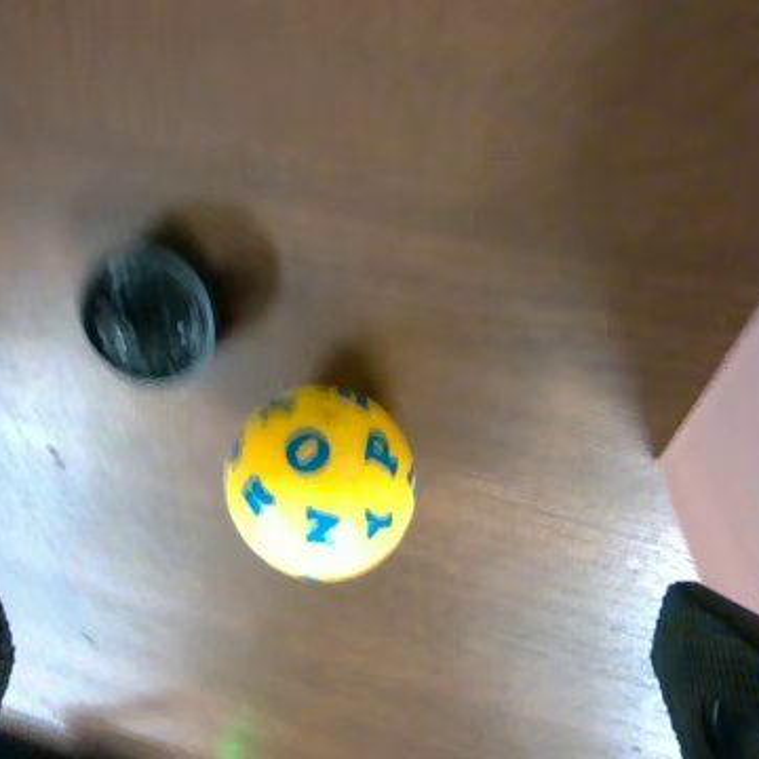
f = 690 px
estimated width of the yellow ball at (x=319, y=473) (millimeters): 62
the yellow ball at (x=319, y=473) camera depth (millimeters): 208
